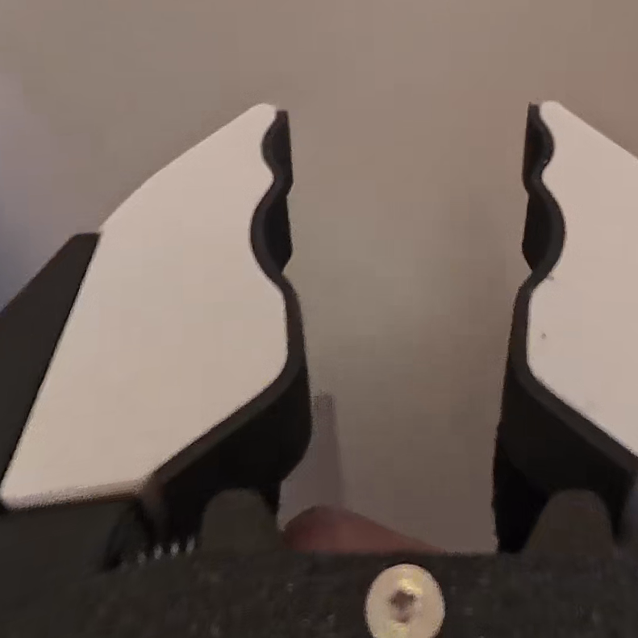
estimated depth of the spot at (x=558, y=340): 3.0 inches
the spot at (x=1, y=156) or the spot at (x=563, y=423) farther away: The spot at (x=1, y=156)
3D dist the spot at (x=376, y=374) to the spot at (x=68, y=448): 5.3 inches
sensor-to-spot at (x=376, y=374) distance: 7.9 inches
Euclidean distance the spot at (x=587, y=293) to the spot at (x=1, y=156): 9.1 inches
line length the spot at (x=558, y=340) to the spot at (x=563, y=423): 0.4 inches
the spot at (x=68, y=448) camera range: 2.9 inches
